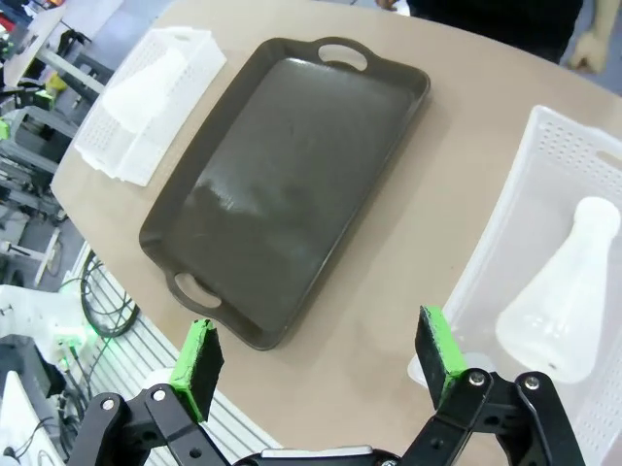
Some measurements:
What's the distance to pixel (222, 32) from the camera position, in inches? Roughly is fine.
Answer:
Roughly 23 in from the viewpoint.
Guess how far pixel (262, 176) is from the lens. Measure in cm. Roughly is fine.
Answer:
Depth: 46 cm.
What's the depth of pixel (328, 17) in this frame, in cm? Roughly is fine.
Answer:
Roughly 50 cm.
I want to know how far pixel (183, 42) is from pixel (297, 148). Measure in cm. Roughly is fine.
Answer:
Approximately 35 cm.
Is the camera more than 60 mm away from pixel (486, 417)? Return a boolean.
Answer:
True
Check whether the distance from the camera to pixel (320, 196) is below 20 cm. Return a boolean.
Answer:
False
